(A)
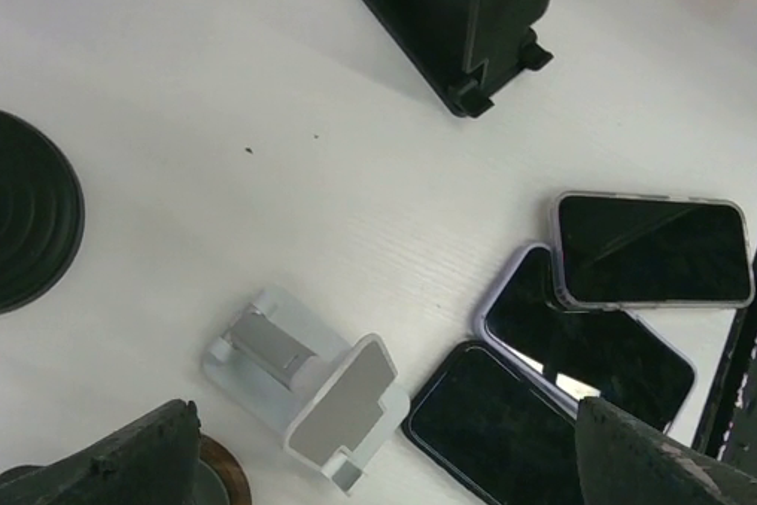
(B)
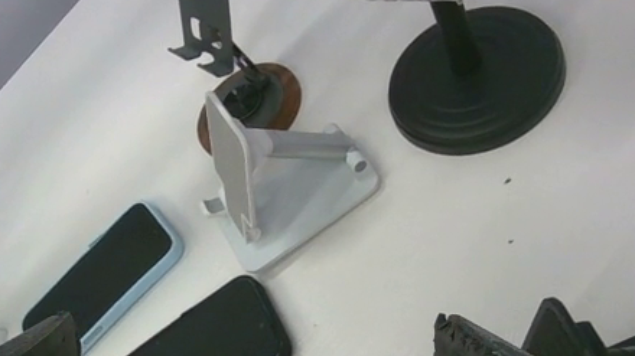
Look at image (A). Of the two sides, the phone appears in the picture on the right.
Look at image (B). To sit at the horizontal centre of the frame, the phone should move right.
